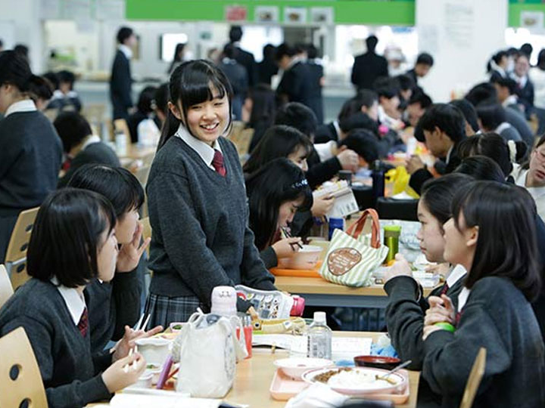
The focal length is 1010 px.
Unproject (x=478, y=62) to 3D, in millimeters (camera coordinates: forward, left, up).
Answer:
(11381, -2336, 1607)

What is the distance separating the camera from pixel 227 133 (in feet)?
10.3

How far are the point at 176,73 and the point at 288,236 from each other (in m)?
1.19

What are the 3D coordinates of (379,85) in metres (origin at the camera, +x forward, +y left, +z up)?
(9.60, -1.02, 1.14)

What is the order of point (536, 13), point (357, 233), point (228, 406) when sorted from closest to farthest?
point (228, 406), point (357, 233), point (536, 13)

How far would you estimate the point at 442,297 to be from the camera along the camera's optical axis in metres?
2.48

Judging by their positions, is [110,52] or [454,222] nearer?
[454,222]

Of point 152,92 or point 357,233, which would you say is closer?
point 357,233

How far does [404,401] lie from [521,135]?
5157 mm

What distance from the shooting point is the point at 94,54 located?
42.1 ft

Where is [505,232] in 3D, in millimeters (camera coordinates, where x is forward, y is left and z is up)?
(2233, -517, -63)

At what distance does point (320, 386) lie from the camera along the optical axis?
7.14ft

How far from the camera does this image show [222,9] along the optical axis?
1152 centimetres

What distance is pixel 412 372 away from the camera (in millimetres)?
2451

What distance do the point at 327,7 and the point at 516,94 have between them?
2878mm

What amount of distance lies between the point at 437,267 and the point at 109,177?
139 cm

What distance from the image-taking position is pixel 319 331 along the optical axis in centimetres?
256

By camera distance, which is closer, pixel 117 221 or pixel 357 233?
pixel 117 221

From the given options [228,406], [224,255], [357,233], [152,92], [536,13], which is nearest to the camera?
[228,406]

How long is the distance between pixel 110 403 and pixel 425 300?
110 cm

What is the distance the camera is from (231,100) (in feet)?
9.79

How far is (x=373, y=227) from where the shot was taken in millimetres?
3556

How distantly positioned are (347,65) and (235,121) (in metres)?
2.65
